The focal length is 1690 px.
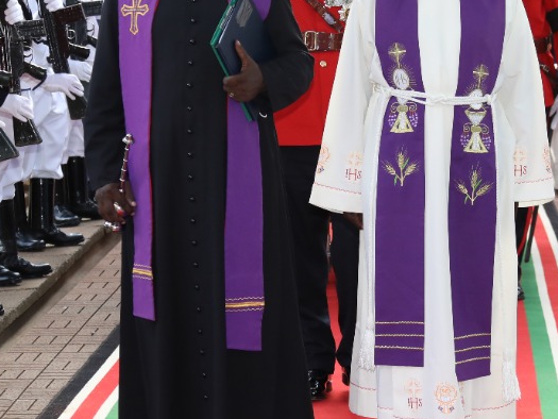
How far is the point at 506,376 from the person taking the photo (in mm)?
6006

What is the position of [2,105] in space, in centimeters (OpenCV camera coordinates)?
(-145, -54, 890)

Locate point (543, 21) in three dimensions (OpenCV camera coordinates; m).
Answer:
(1.50, -1.06, 9.50)

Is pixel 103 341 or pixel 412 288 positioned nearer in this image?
pixel 412 288

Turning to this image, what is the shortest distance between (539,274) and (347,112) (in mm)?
4432

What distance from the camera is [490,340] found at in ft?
19.5

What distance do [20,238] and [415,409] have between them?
5343 millimetres

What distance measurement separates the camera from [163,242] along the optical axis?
19.6 feet

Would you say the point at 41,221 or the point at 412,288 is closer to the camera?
the point at 412,288

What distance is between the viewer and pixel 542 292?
9638 mm

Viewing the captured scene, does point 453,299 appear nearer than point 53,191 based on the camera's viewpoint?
Yes

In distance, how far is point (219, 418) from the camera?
235 inches

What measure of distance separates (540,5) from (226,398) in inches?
168

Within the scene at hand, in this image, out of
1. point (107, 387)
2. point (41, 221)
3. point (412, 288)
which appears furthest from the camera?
point (41, 221)

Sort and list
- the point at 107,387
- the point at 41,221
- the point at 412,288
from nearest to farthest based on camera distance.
the point at 412,288, the point at 107,387, the point at 41,221

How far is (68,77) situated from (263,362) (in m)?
3.90

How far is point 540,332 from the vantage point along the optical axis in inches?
342

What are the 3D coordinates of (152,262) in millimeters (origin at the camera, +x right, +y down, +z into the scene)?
(-444, 185, 5969)

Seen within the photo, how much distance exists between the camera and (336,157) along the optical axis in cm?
598

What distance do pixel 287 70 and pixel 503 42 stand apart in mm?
768

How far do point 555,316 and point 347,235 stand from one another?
201 centimetres

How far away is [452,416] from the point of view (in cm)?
587

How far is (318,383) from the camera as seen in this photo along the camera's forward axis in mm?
7437
